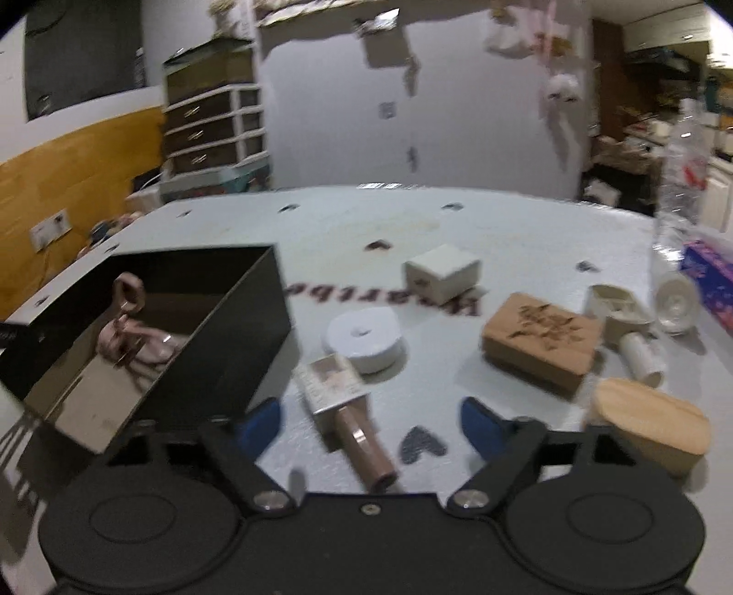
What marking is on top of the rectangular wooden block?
A dark floral or snowflake-like design

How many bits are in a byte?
Eight bits

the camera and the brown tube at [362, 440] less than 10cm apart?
No

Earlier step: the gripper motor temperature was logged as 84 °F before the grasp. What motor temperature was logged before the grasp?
The logged motor temperature was 84 °F.

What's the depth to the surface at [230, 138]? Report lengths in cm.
95.5

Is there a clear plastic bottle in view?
Yes, on the right.

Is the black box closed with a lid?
No, it's open.

